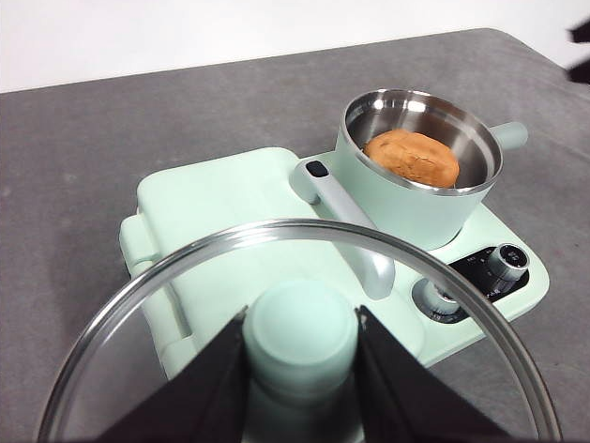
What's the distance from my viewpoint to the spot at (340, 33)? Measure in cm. about 79.5 cm
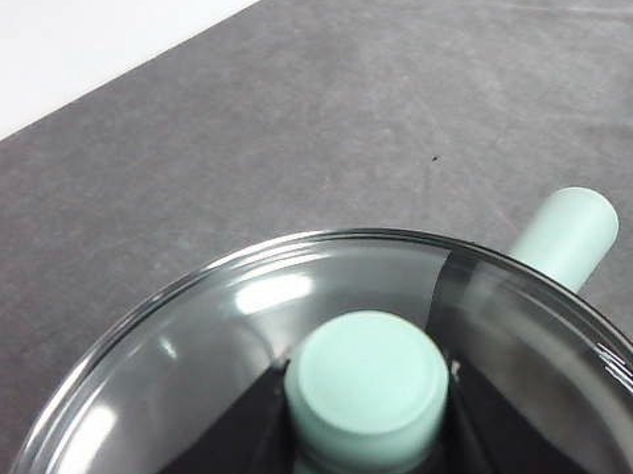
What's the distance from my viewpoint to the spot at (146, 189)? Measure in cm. about 43.3 cm
